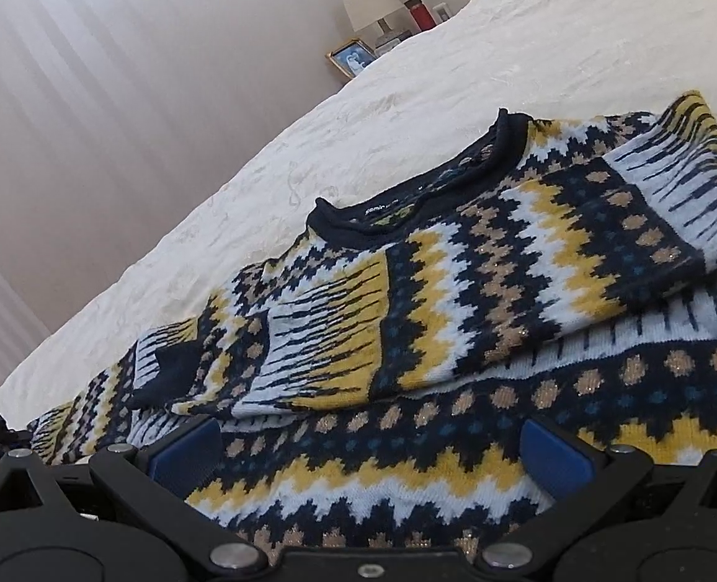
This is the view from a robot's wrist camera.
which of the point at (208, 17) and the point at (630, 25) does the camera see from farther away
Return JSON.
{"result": "point at (208, 17)"}
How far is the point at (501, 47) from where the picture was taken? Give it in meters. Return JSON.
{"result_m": 0.536}
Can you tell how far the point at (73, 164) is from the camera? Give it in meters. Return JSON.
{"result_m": 1.134}
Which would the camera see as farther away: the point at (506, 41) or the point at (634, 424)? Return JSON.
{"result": "point at (506, 41)"}
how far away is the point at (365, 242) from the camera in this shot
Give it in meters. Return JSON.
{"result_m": 0.287}
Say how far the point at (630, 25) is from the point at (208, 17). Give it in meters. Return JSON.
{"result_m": 1.297}
